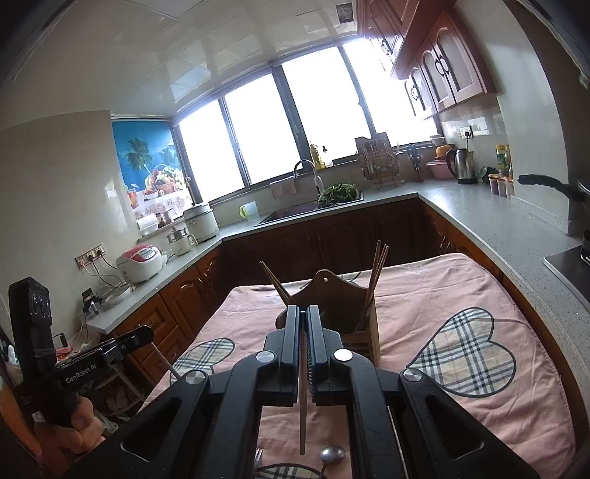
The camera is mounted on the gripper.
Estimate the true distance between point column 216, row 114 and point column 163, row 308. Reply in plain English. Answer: roughly 6.7 feet
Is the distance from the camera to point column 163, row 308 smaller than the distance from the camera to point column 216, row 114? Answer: Yes.
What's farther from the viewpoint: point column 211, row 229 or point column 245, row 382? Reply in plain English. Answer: Point column 211, row 229 is the farther one.
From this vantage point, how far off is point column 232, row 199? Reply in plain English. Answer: Roughly 7.2 feet.
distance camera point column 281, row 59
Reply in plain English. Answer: Close to 5.2 feet.
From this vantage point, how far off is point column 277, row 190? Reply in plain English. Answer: Close to 6.5 feet.
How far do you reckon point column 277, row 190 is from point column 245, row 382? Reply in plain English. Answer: Somewhere around 6.6 feet.
